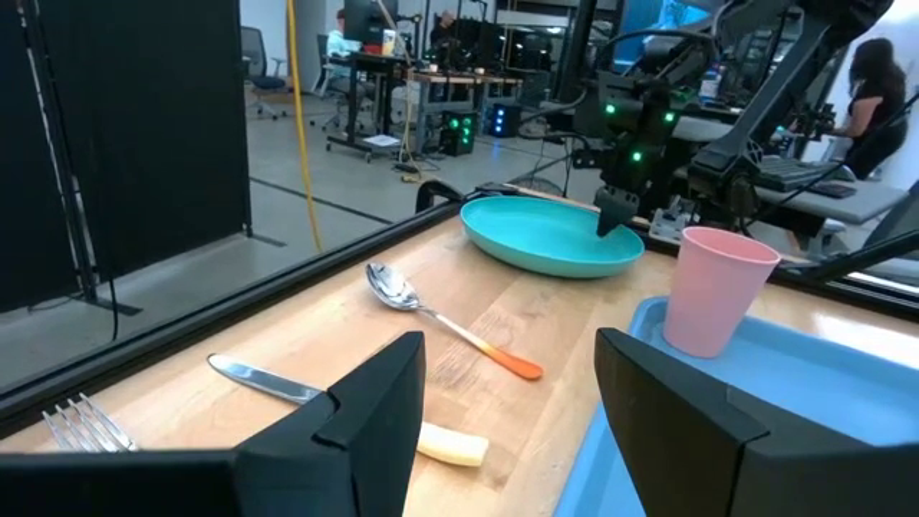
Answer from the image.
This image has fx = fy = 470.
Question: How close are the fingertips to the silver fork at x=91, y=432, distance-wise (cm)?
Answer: About 27.7 centimeters.

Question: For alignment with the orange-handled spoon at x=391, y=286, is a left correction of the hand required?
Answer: Yes.

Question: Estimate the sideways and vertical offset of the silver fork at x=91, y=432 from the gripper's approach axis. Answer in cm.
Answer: Left: 22.0 centimeters and down: 12.3 centimeters.

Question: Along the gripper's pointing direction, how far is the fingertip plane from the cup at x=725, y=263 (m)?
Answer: About 0.278 meters.

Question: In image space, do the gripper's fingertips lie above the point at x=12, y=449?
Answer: Yes.

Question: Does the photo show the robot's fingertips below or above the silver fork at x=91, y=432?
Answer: Above.

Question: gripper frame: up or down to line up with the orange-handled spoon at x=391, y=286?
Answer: Down.

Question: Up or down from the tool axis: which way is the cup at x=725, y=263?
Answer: Down.

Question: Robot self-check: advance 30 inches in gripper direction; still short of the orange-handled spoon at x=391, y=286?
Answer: No.

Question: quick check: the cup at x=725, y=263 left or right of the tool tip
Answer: Right.

